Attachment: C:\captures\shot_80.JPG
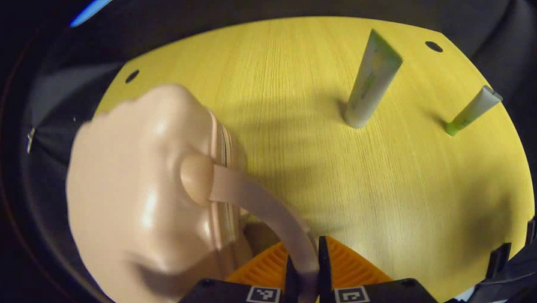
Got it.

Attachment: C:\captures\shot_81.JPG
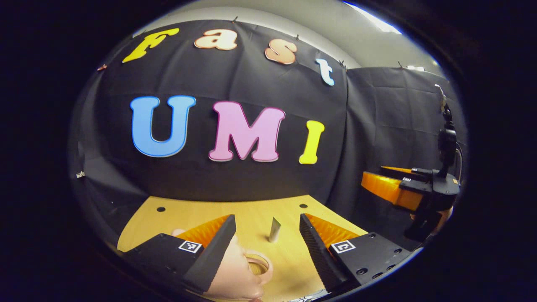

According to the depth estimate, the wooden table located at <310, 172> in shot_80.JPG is 20.8 cm from the camera.
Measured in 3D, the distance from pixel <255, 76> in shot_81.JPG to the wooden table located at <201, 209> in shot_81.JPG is 81.8 cm.
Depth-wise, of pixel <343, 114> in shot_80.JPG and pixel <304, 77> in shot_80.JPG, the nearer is pixel <343, 114> in shot_80.JPG.
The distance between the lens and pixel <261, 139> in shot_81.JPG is 65.9 cm.
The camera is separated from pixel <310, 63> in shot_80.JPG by 27.6 cm.
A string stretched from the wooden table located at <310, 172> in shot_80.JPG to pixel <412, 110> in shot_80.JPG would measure 18.3 cm.
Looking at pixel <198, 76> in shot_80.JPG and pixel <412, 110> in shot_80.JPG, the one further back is pixel <198, 76> in shot_80.JPG.
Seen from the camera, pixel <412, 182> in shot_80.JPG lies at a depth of 17.8 cm.
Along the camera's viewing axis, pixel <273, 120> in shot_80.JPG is 24.2 cm out.
